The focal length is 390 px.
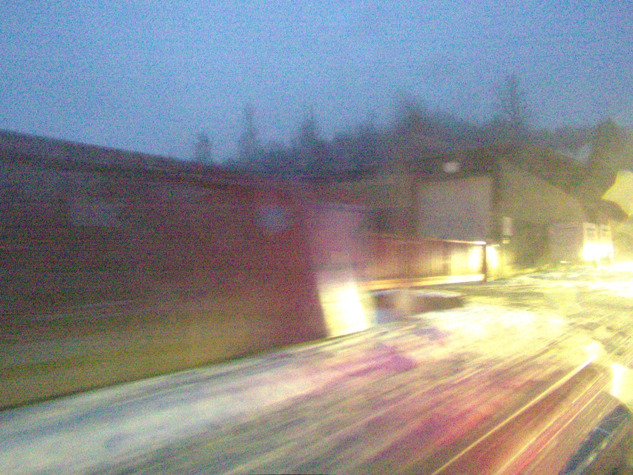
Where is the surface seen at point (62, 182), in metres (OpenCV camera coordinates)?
(-2.07, -0.43, 3.06)

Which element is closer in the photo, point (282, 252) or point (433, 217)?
point (282, 252)

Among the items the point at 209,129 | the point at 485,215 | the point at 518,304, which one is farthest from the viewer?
the point at 485,215

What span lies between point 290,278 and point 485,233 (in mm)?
15855

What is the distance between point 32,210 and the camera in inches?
115

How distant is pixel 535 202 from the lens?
68.6 ft

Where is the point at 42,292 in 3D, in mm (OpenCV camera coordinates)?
(-2134, 412, 2925)

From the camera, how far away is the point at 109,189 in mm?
3312

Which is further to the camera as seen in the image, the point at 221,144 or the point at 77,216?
the point at 221,144

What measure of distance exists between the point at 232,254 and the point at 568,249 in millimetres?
22253

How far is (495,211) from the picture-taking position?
1788cm

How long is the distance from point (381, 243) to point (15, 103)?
9181mm

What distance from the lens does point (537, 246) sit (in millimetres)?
21259

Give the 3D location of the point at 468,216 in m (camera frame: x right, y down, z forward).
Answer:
(7.09, -0.96, 18.94)

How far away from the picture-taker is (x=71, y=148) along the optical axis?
3.12 meters

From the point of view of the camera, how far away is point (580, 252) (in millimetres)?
21066

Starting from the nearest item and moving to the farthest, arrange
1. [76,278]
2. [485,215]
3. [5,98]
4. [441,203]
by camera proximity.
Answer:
[5,98] → [76,278] → [485,215] → [441,203]

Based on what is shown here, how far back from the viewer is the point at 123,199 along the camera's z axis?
3.38 m

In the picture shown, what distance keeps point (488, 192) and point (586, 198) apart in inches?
685

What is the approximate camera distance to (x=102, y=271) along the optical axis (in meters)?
3.25

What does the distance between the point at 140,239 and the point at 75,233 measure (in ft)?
1.74

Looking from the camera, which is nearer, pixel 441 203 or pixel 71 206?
pixel 71 206

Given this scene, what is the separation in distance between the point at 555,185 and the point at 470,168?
749 centimetres
